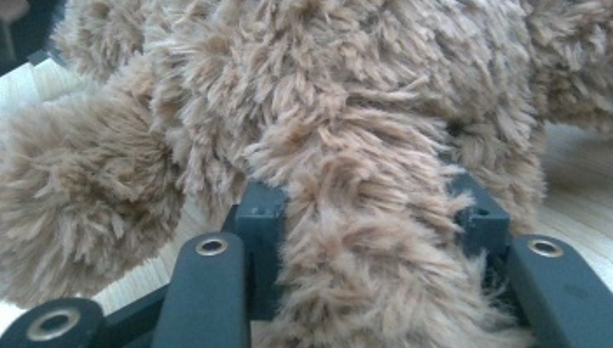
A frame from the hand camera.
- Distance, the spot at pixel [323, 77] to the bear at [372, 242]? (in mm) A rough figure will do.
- 37 mm
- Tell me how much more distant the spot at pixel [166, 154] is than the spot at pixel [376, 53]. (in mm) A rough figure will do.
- 33 mm
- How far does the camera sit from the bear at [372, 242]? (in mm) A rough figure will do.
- 73 mm
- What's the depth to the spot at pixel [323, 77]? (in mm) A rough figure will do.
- 84 mm
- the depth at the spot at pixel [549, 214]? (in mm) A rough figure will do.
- 138 mm
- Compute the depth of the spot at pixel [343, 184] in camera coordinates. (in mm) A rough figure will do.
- 78 mm
